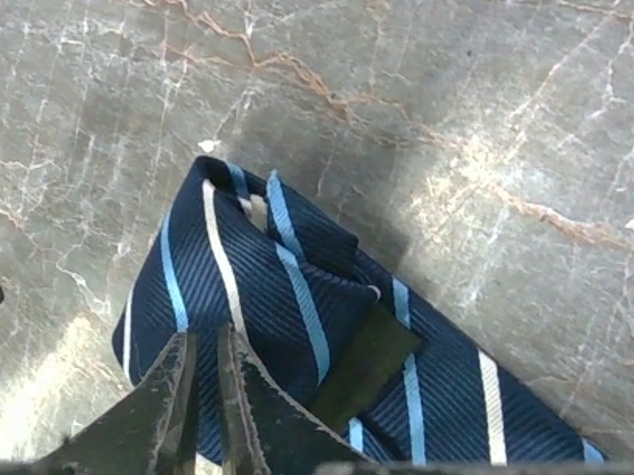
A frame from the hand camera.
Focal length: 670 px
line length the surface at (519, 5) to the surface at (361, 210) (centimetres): 5.5
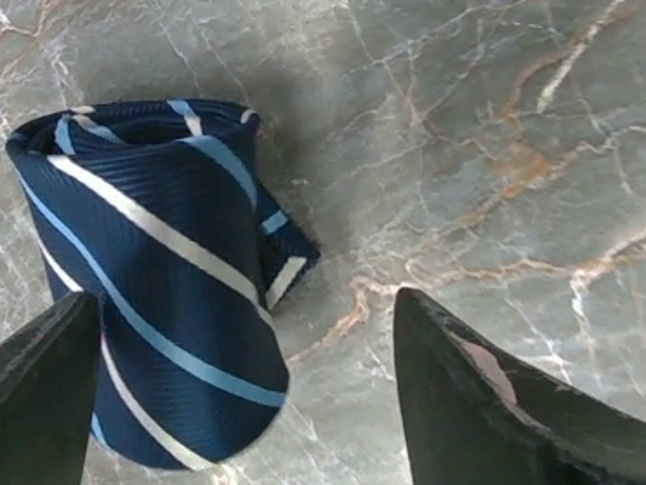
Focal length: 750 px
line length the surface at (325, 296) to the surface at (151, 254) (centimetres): 5.8
